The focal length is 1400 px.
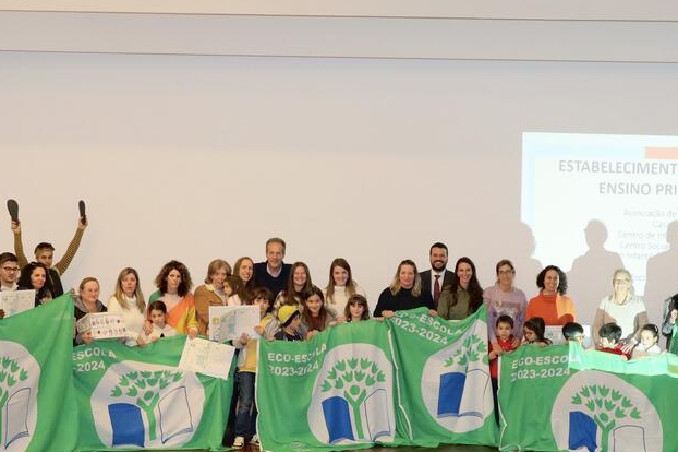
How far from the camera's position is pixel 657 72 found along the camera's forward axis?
13257 millimetres

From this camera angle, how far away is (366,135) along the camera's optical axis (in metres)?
13.4

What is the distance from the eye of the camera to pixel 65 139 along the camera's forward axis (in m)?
13.4

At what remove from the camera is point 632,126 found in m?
13.3

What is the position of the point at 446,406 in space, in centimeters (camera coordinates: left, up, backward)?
(-84, -142, -1099)

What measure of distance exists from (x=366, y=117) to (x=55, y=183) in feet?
10.0

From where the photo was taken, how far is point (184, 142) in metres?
13.4

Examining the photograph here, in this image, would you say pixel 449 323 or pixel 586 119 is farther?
pixel 586 119

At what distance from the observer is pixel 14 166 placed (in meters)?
13.4

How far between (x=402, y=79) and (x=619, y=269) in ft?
8.95

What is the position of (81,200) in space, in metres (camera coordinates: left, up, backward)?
(2.46, 0.24, -13.39)

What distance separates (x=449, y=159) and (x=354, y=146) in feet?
2.99

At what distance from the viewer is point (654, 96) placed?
522 inches

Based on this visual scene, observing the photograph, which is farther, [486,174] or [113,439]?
[486,174]

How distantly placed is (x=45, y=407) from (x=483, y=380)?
3.37 m

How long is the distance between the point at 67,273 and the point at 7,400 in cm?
386

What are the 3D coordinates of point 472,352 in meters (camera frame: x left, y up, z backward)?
(-1.04, -0.98, -10.91)

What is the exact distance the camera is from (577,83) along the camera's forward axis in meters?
13.3

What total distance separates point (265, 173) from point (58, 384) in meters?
3.96

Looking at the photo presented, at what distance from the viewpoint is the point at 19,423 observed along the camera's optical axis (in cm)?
987
